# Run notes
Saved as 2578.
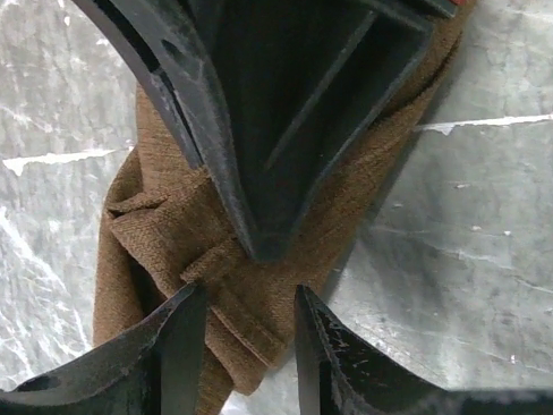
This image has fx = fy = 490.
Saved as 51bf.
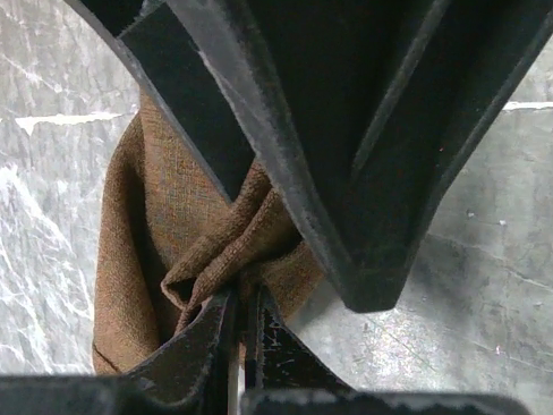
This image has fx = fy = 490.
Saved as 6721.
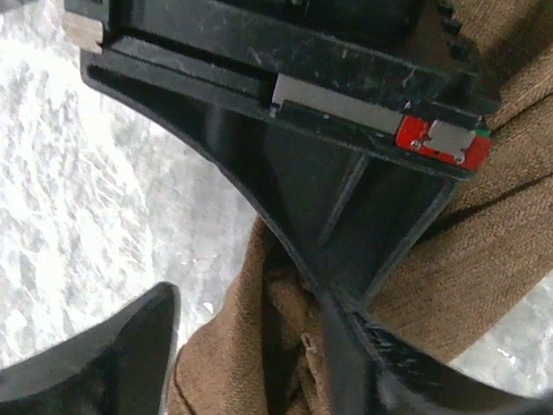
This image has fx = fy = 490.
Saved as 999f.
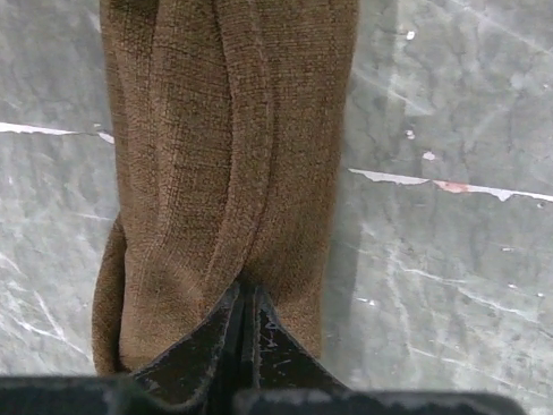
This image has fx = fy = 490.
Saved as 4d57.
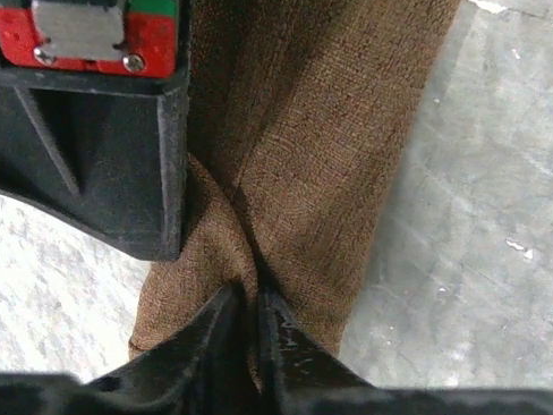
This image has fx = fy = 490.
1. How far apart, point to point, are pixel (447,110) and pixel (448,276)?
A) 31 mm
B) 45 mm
B
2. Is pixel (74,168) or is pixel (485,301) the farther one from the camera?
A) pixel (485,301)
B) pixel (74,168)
A
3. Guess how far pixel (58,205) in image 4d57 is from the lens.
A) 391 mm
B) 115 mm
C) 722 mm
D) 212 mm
B
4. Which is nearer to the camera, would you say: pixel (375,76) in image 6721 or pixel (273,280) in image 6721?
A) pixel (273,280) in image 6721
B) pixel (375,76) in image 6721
B
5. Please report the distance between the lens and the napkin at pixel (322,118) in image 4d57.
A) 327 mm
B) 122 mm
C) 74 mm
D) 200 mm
B
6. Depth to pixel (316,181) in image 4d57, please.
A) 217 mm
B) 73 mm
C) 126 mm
C
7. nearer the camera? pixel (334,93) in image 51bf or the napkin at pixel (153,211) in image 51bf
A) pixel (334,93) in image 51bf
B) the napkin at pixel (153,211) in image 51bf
A
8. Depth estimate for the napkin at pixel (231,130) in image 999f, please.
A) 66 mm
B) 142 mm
B
